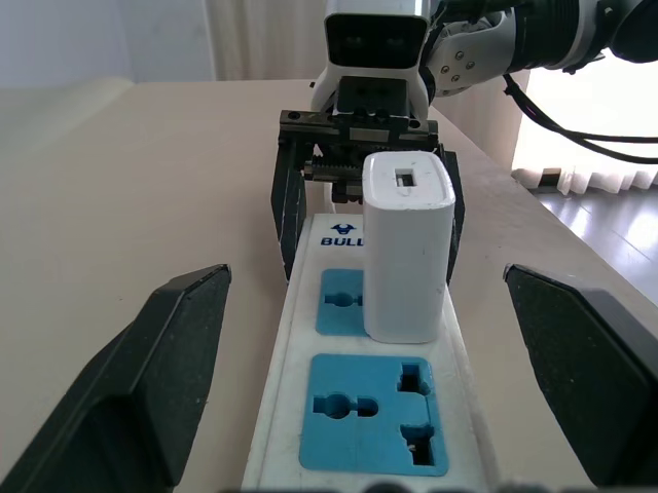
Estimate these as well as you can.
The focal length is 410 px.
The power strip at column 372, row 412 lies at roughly 11.3 cm from the camera.
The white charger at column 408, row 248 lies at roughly 11.2 cm from the camera.
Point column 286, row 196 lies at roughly 19.3 cm from the camera.
